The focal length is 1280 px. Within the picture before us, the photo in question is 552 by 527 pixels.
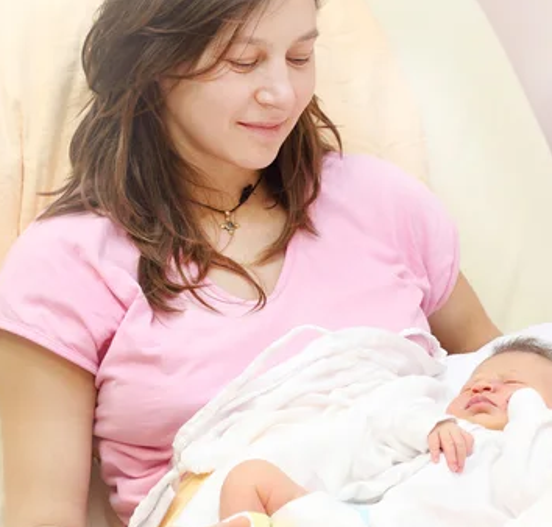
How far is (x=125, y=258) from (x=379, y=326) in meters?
0.29

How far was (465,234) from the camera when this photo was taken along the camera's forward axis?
173 centimetres

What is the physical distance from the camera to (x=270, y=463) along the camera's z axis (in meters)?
1.18

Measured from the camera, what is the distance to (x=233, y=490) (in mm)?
1154

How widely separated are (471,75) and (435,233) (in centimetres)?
41

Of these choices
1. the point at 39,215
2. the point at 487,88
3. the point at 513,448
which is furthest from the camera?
the point at 487,88

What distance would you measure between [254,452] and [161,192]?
313 millimetres

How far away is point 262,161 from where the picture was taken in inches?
51.9

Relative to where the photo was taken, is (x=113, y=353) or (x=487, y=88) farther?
(x=487, y=88)

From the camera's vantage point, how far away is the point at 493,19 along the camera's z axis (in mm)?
2091

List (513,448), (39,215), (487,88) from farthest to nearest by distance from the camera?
(487,88) > (39,215) > (513,448)

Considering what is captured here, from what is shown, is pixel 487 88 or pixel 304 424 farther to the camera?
pixel 487 88

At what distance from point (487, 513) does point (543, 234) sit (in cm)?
72

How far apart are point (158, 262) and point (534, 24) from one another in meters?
0.96

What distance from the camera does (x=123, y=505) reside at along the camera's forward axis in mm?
1321

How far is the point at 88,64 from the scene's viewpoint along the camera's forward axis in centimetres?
143

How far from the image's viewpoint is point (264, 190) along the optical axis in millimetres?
1453

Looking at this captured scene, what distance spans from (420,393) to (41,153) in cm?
52

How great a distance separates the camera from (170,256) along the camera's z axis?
133 centimetres

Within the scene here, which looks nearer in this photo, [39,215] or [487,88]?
[39,215]

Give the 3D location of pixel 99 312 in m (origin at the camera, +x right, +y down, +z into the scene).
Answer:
(-0.17, 0.05, 1.27)

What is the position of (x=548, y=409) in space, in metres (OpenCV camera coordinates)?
(0.26, 0.14, 1.22)

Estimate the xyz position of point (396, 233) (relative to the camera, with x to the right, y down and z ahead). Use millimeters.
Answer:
(140, -35, 1486)
